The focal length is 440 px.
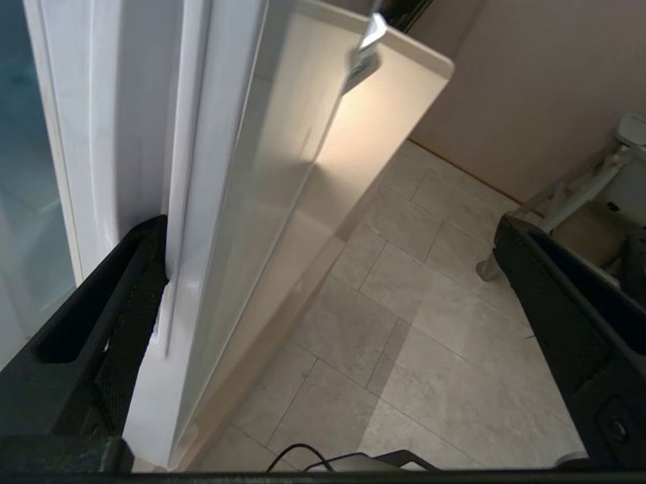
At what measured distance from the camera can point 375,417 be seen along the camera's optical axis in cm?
142.8

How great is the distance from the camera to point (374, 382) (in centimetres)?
149.5

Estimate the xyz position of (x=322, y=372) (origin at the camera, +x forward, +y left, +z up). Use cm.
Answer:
(145.2, 0.2, -43.1)

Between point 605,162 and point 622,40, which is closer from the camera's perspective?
point 605,162

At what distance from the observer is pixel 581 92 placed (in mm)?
1884

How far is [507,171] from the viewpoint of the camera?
7.345 ft

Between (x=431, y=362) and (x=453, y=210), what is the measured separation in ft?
2.803

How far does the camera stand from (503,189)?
2.304 meters

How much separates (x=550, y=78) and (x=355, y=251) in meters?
1.107

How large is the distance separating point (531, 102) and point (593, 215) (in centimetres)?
61.4

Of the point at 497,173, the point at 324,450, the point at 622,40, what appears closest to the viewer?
the point at 324,450

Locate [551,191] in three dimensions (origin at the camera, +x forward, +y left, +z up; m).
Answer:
(1.916, -0.966, 0.215)

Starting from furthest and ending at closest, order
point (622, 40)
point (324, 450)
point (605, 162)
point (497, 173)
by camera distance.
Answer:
point (497, 173) > point (622, 40) > point (605, 162) > point (324, 450)

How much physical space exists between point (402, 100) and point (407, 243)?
1.238 m

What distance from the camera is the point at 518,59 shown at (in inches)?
75.65

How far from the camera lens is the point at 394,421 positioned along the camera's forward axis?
1.439 m

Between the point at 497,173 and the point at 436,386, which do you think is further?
the point at 497,173

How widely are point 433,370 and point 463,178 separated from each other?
116.3 cm

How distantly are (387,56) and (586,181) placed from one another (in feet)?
4.065

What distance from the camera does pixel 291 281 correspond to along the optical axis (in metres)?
0.427

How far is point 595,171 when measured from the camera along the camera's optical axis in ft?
5.447

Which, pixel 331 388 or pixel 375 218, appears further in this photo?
pixel 375 218

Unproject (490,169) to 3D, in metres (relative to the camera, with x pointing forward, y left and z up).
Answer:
(2.277, -0.846, 0.365)
